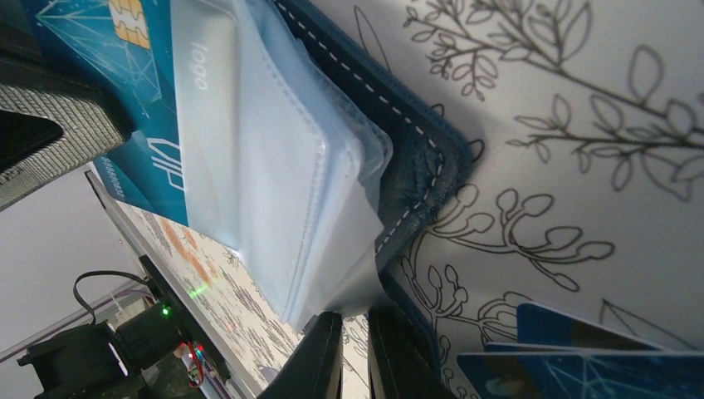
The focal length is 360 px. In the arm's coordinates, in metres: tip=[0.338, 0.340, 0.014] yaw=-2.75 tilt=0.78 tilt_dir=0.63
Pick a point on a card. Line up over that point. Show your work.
Card: at (599, 373)
Where the gripper would land: (360, 329)
Offset right in the image ≈ 0.047 m
Offset up in the image ≈ 0.029 m, ignoring height (the point only appears below the landing spot because of the viewpoint)
Image right, in the arm's axes = (cos(yaw), sin(yaw)) = (cos(-2.75), sin(-2.75)) = (-0.924, -0.382)
Image up, in the arm's axes = (-sin(yaw), cos(yaw)) = (0.382, -0.924)
Move = offset right · image right + offset up · image up = 0.047 · (-0.924, -0.382) + 0.029 · (0.382, -0.924) = (-0.032, -0.045) m
Goal = tip + move = (0.338, 0.340) + (-0.032, -0.045) = (0.306, 0.295) m
Distance to move = √((-0.032)² + (-0.045)²) = 0.055 m
Lined up already (within 0.02 m)? 0.055 ≥ 0.02, so no
